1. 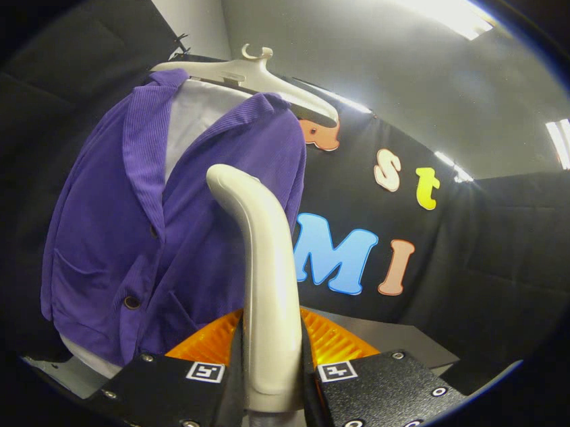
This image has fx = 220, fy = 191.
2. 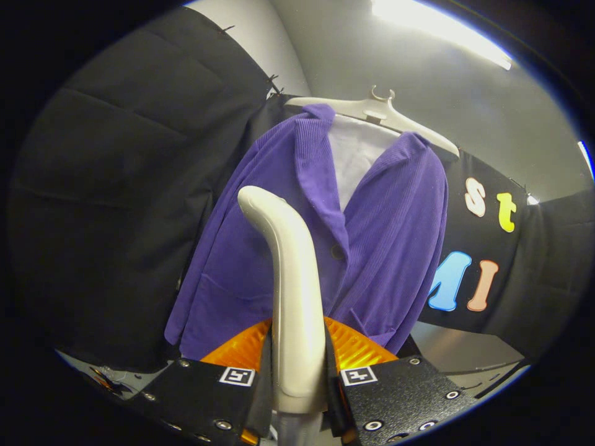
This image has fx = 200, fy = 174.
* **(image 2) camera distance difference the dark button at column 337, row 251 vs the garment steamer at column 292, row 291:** 0.14 m.
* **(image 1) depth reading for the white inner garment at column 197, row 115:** 0.29 m.
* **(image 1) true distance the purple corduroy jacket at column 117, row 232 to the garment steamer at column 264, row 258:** 0.23 m.
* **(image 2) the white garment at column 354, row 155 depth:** 0.32 m.
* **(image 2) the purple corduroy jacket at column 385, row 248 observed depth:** 0.25 m.
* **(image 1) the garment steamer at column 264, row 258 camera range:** 0.13 m.
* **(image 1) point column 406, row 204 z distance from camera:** 0.97 m.
